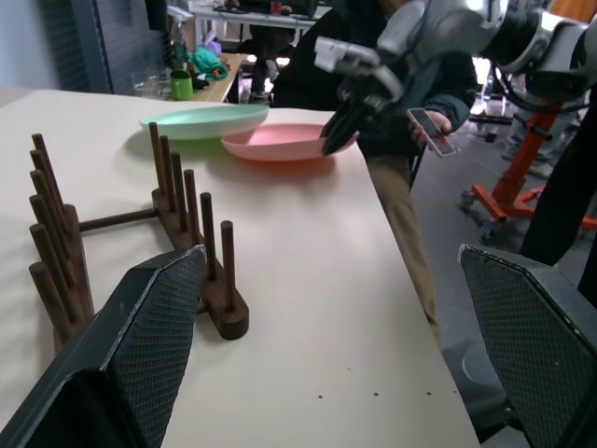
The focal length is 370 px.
Q1. What is the depth value of the spot at pixel column 180, row 177? Use cm.
A1. Approx. 31.9 cm

Q2. Looking at this photo, what's the depth of the spot at pixel column 354, row 130? Use cm.
A2. Approx. 45.2 cm

Q3. which is nearer, the spot at pixel column 557, row 296 or the spot at pixel column 43, row 37
A3. The spot at pixel column 557, row 296

Q4. Which object lies further away from the lens, the spot at pixel column 389, row 29 or the spot at pixel column 27, row 344?
A4. The spot at pixel column 389, row 29

Q5. What's the z-distance of the spot at pixel column 378, row 346 from the camera? Use cm.
A5. Approx. 27.4 cm

Q6. Between the spot at pixel column 378, row 346 and the spot at pixel column 180, row 177, what's the distance? Use cm.
A6. Approx. 21.4 cm

